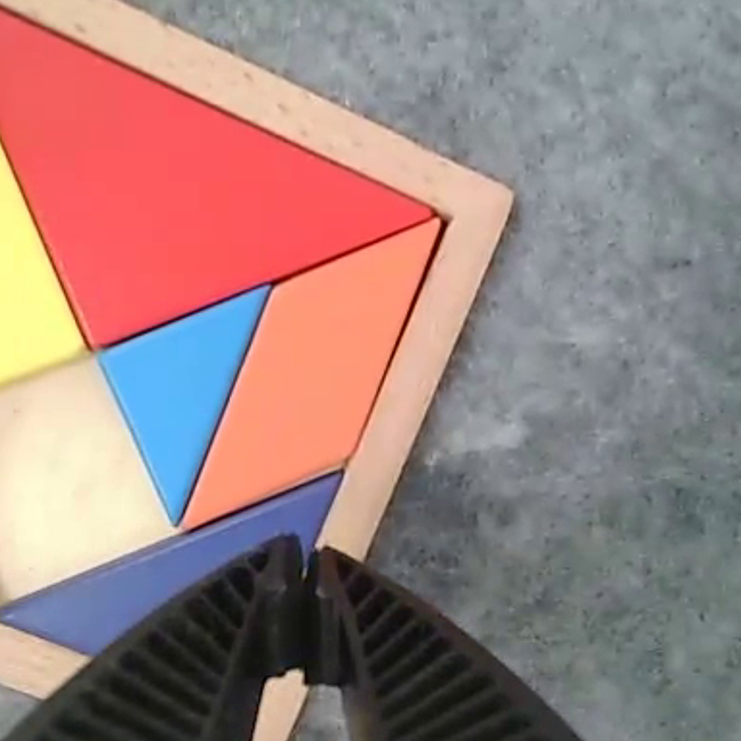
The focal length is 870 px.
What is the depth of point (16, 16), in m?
0.155
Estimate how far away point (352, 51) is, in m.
0.173
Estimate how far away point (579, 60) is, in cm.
17.9
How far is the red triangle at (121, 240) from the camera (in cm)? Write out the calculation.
Physical span ≈ 4.5 cm
Edge pixels: (82, 324), (188, 97)
Apparent span = √((188 − 82)² + (324 − 97)²) = 251 px
Depth = focal length × physical span ÷ apparent span = 870 × 4.5 ÷ 251 = 15.6 cm
